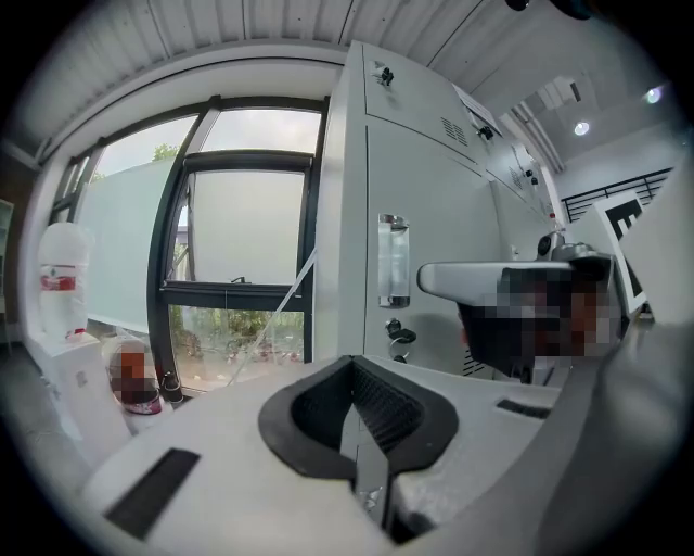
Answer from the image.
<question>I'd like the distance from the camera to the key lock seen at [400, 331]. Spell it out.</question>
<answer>Seventeen centimetres.</answer>
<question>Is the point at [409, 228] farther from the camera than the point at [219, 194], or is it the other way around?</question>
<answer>The point at [219, 194].</answer>
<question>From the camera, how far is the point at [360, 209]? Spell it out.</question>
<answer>Eighteen centimetres.</answer>
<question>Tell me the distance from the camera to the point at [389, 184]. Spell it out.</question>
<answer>Nineteen centimetres.</answer>
